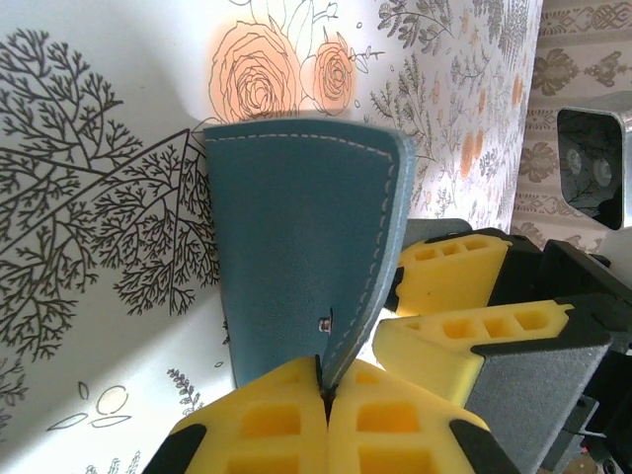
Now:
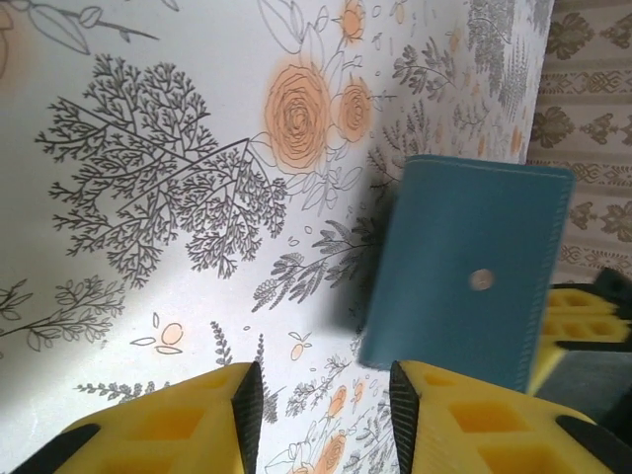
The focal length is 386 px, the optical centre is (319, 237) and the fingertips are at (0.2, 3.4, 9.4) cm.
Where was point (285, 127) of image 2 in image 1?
[241, 108]
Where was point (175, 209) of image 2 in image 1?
[88, 243]
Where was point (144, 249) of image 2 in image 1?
[46, 305]
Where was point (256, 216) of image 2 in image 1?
[213, 229]
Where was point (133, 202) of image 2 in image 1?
[14, 246]
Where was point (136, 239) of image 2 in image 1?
[29, 295]
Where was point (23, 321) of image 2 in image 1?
out of view
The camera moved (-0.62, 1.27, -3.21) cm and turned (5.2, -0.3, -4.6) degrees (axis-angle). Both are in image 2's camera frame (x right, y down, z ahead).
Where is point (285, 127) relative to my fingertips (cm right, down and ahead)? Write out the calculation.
Same point in image 1: (241, 108)
Lens distortion: small
Corrected for the turn = (241, 108) rotated by (-5.2, 0.3, 4.6) degrees = (254, 140)
Shift in x = 254 - 285 = -31 px
Pixels from centre = 254 - 319 = -65 px
Depth = (focal length * move right - pixels from centre * move ahead) / shift = (386 * (-0.62) - (-65) * (-3.21)) / (-31) = (-239.32 - 208.65) / (-31) = -447.97 / (-31) = 14.5 cm
Right of the camera = (x - centre x) * depth / focal length = (285 - 319) * 14.5 / 386 = -1.3 cm
Down from the camera = (y - centre y) * depth / focal length = (127 - 237) * 14.5 / 386 = -4.1 cm
Offset = (right, down, depth) - fingertips = (-1.3, -4.1, 14.5) - (0.2, 3.4, 9.4) = (-1.5, -7.5, 5.1) cm
If I closed now, would that point be between the fingertips? no
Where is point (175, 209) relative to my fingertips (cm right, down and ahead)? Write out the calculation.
Same point in image 1: (88, 243)
Lens distortion: small
Corrected for the turn = (88, 243) rotated by (-5.2, 0.3, 4.6) degrees = (89, 260)
Shift in x = 89 - 175 = -86 px
Pixels from centre = 89 - 319 = -230 px
Depth = (focal length * move right - pixels from centre * move ahead) / shift = (386 * (-0.62) - (-230) * (-3.21)) / (-86) = (-239.32 - 738.3) / (-86) = -977.62 / (-86) = 11.4 cm
Right of the camera = (x - centre x) * depth / focal length = (175 - 319) * 11.4 / 386 = -4.3 cm
Down from the camera = (y - centre y) * depth / focal length = (209 - 237) * 11.4 / 386 = -0.8 cm
Offset = (right, down, depth) - fingertips = (-4.3, -0.8, 11.4) - (0.2, 3.4, 9.4) = (-4.5, -4.2, 2.0) cm
If I closed now, would that point be between the fingertips? no
